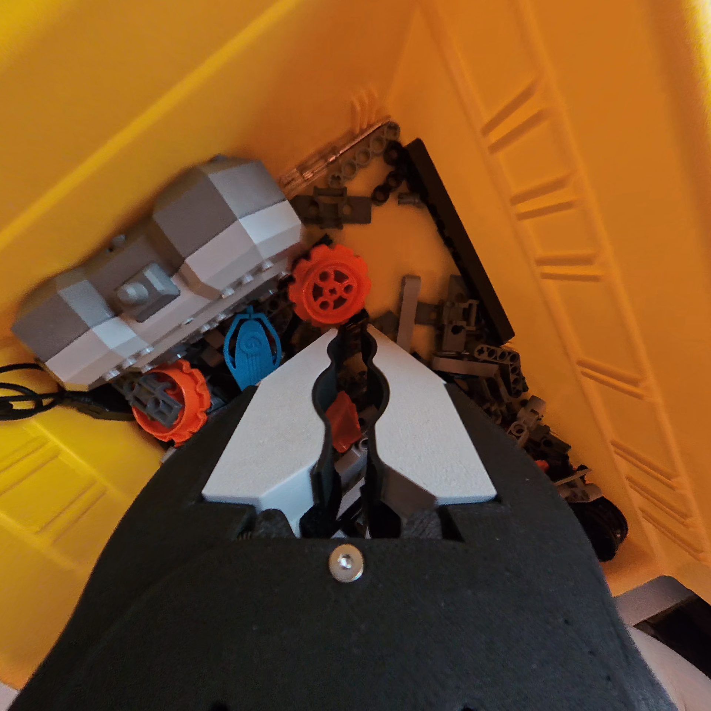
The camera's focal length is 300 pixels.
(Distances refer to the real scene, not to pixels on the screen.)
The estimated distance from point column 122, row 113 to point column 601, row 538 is 25 centimeters.
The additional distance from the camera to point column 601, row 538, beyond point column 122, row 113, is 10 centimeters.
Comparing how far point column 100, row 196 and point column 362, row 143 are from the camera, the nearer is point column 100, row 196.
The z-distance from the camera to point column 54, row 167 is 6 centimeters.
